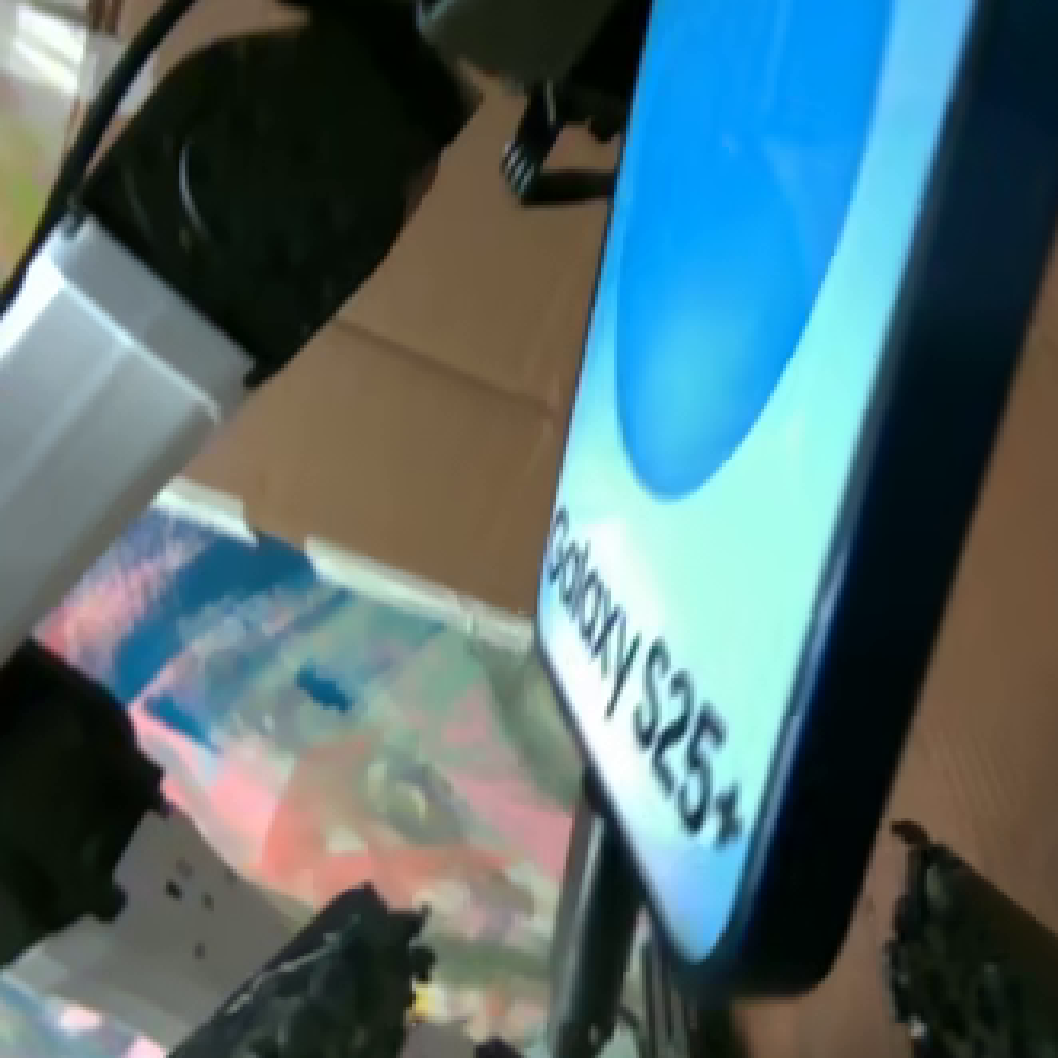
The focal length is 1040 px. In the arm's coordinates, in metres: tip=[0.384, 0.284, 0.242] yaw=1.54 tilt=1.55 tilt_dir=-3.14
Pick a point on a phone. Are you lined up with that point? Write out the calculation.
Phone: pixel (813, 321)
Going straight down, the gripper lands: right of the image
Offset right in the image: about 0.057 m (measured in the arm's xy plane; from this camera angle, the point appears left of the landing spot)
Offset up in the image: about 0.000 m
Image right, in the arm's axes = (cos(yaw), sin(yaw)) = (cos(1.54), sin(1.54)) = (0.031, 1.000)
Image up, in the arm's axes = (-sin(yaw), cos(yaw)) = (-1.000, 0.031)
Move = offset right * image right + offset up * image up = 0.057 * (0.031, 1.000) + 0.000 * (-1.000, 0.031) = (0.002, 0.057) m
Goal = tip + move = (0.384, 0.284) + (0.002, 0.057) = (0.386, 0.341) m
Length of the move = sqrt(0.002^2 + 0.057^2) = 0.057 m
Lined up (within 0.02 m)? 0.057 >= 0.02, so no
